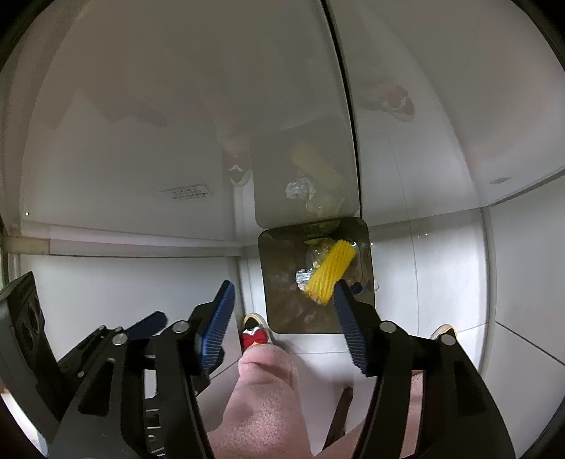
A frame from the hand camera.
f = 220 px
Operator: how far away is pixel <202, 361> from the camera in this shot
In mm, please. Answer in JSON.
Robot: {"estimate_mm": 64}
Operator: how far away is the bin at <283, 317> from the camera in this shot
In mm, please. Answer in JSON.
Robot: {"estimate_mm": 381}
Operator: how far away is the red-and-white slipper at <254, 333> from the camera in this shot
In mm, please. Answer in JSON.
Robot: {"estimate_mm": 721}
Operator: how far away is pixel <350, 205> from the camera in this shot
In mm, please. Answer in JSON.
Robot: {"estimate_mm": 284}
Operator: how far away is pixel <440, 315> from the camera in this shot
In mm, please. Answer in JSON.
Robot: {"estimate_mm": 546}
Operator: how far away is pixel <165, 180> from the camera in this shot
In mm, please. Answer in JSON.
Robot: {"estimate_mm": 129}
